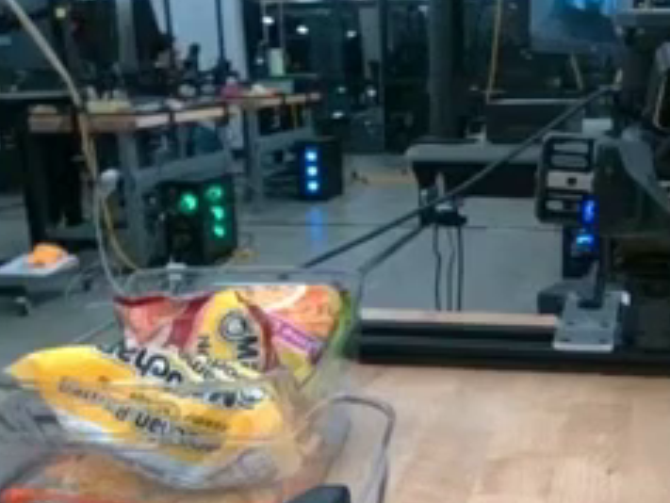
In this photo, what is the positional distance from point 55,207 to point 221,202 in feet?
2.624

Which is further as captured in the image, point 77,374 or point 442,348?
point 442,348

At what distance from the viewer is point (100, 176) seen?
15.039 ft

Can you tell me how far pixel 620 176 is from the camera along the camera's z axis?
0.553 m

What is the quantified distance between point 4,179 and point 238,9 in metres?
1.691

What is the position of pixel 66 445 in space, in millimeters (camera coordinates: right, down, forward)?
(-127, 94, 460)

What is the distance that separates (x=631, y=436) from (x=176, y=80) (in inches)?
191.10

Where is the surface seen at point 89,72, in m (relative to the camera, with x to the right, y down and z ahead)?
(-1.158, -0.851, 4.821)

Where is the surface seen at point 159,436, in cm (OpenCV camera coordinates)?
(-8.3, 9.0, 45.6)

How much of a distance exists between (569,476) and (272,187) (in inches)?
207.24

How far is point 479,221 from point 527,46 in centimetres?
29.4

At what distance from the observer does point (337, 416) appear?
618 millimetres

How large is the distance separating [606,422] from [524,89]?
2.340ft

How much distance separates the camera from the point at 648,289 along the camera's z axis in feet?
2.391

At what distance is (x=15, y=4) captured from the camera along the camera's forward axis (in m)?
4.428

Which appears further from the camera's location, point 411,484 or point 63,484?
point 411,484

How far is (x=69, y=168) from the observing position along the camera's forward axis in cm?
474.4

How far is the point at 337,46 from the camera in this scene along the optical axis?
550.7 centimetres

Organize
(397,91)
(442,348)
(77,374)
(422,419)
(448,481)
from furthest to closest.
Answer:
(397,91), (442,348), (422,419), (448,481), (77,374)

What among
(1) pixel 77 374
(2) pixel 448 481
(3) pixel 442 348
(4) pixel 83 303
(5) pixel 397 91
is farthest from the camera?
(5) pixel 397 91

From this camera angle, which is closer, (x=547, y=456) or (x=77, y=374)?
(x=77, y=374)

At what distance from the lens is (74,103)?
444.2 centimetres

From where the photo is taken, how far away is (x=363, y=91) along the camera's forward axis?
556.2cm
